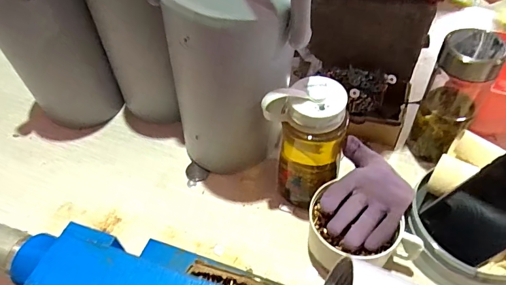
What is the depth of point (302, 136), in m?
0.450
